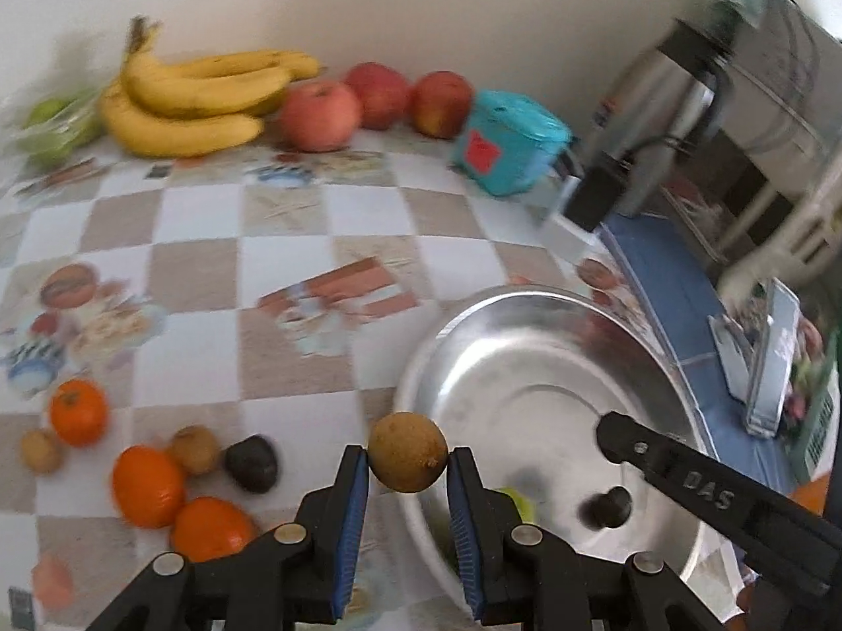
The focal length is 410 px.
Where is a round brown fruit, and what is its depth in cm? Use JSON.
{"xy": [407, 451], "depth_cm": 11.9}
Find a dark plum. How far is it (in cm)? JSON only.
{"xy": [252, 464], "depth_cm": 17.8}
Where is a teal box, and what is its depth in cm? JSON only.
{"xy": [508, 140], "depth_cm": 31.9}
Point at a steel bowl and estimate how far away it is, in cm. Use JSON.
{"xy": [429, 348], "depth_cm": 22.1}
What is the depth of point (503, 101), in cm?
31.4
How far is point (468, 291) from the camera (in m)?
0.29
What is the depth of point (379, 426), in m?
0.13
